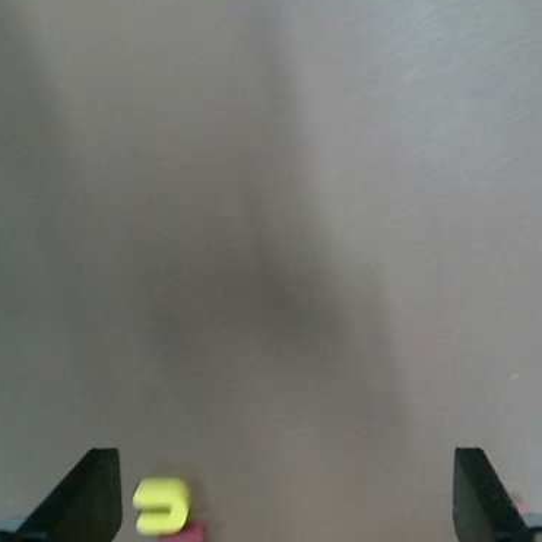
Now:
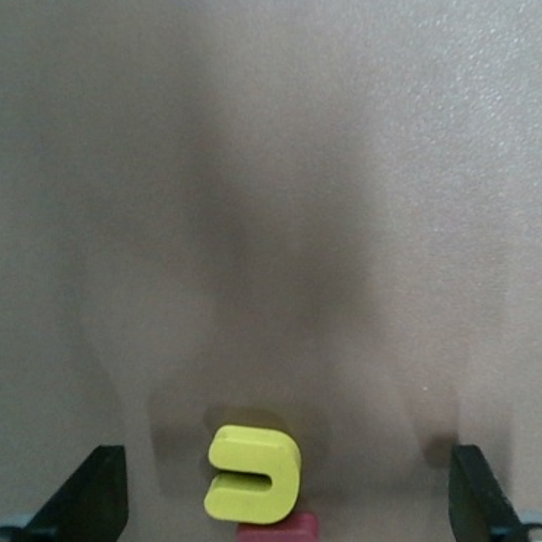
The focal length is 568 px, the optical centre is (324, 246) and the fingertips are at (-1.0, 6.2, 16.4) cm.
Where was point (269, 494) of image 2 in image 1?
[171, 518]
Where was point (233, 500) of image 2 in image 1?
[151, 523]
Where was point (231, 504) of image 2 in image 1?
[151, 526]
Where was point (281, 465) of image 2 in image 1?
[176, 502]
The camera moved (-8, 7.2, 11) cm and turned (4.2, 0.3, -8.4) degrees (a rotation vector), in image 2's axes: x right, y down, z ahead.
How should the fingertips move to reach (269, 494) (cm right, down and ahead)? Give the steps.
Same point in image 1: (171, 518)
Lens distortion: small
Corrected for the turn = (171, 518) rotated by (-4.2, -0.3, 8.4) degrees = (119, 545)
Shift in x = 119 - 269 = -150 px
Pixels from centre = 119 - 324 = -205 px
Depth = (focal length · move right - pixels from centre · move ahead) / shift = (568 · (-8) - (-205) · 11) / (-150) = (-4544 - (-2255)) / (-150) = -2289 / (-150) = 15.3 cm
Right of the camera = (x - centre x) · depth / focal length = (269 - 324) · 15.3 / 568 = -1.5 cm
Down from the camera = (y - centre y) · depth / focal length = (494 - 246) · 15.3 / 568 = 6.7 cm
From the fingertips = (right, down, depth) - fingertips = (-1.5, 6.7, 15.3) - (-1.0, 6.2, 16.4) = (-0.5, 0.5, -1.1) cm
Would closing now pinch that exact spot? yes
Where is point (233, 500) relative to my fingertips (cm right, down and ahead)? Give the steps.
Same point in image 1: (151, 523)
Lens distortion: small
Corrected for the turn = (151, 523) rotated by (-4.2, -0.3, 8.4) degrees = (98, 547)
Shift in x = 98 - 233 = -135 px
Pixels from centre = 98 - 324 = -226 px
Depth = (focal length · move right - pixels from centre · move ahead) / shift = (568 · (-8) - (-226) · 11) / (-135) = (-4544 - (-2486)) / (-135) = -2058 / (-135) = 15.2 cm
Right of the camera = (x - centre x) · depth / focal length = (233 - 324) · 15.2 / 568 = -2.4 cm
Down from the camera = (y - centre y) · depth / focal length = (500 - 246) · 15.2 / 568 = 6.8 cm
From the fingertips = (right, down, depth) - fingertips = (-2.4, 6.8, 15.2) - (-1.0, 6.2, 16.4) = (-1.4, 0.6, -1.2) cm
Would closing now pinch that exact spot? yes
